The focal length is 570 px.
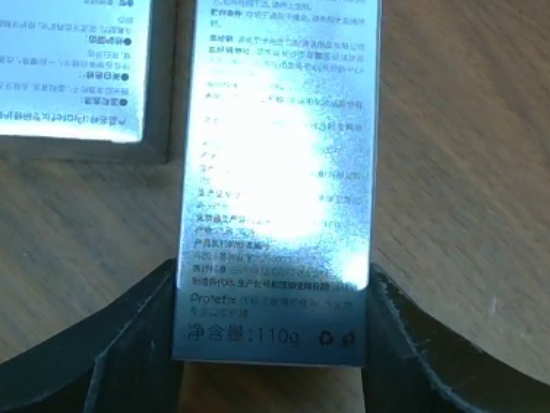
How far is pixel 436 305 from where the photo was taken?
0.170m

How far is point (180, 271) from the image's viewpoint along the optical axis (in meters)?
0.128

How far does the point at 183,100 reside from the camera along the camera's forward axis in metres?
0.170

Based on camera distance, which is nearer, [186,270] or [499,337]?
[186,270]

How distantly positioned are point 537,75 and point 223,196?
11.2 centimetres

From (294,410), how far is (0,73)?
118mm

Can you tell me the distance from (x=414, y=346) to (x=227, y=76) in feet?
0.242

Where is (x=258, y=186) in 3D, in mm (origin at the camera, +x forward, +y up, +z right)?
(129, 4, -4)

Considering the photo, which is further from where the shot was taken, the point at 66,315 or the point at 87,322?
the point at 66,315

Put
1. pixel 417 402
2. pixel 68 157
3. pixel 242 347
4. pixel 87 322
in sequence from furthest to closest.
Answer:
pixel 68 157 → pixel 242 347 → pixel 87 322 → pixel 417 402

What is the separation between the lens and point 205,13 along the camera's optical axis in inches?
5.20

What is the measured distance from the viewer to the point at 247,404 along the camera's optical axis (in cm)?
16.7

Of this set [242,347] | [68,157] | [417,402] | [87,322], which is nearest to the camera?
[417,402]

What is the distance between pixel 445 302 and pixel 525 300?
25 millimetres

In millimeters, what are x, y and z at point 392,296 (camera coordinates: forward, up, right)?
(117, -18, 24)

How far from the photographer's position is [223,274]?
127mm

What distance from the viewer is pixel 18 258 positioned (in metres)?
0.168

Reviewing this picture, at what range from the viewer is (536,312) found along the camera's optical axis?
17.1 centimetres

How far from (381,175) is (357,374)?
0.195ft

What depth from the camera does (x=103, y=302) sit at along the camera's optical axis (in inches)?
6.60

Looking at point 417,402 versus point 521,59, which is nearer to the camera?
point 417,402

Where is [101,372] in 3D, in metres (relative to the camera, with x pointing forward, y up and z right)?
(0.084, -0.024, -0.025)

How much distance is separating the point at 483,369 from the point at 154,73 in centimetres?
10.2
